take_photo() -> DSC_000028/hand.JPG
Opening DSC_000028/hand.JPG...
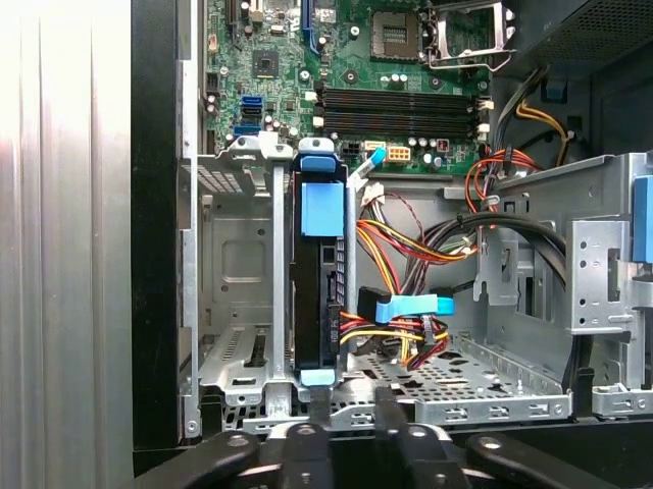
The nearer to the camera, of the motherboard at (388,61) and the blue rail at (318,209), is the blue rail.
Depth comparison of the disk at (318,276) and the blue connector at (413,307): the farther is the disk.
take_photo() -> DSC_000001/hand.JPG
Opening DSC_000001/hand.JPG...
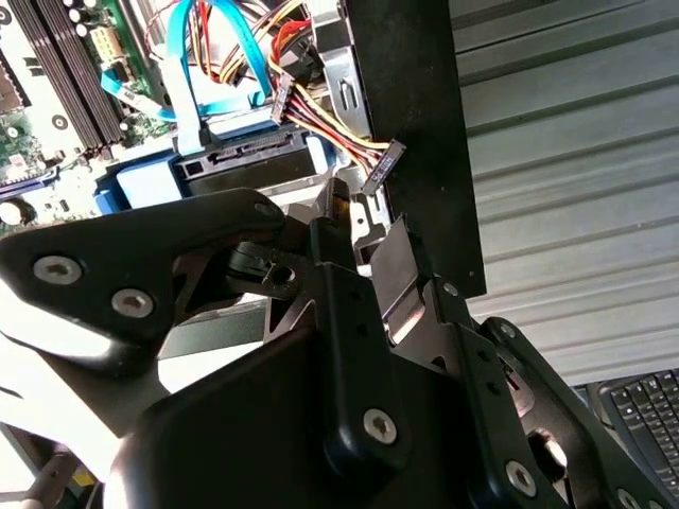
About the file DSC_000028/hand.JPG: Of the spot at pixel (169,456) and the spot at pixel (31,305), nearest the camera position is the spot at pixel (169,456).
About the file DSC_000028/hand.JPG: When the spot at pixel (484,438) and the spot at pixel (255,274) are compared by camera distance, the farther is the spot at pixel (255,274).
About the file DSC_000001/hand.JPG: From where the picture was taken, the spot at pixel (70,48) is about 297 millimetres away.
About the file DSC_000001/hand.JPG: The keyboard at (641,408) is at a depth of 563 millimetres.
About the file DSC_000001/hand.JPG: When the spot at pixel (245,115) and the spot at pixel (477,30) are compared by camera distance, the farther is the spot at pixel (477,30).
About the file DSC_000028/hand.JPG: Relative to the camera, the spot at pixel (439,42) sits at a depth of 350 millimetres.
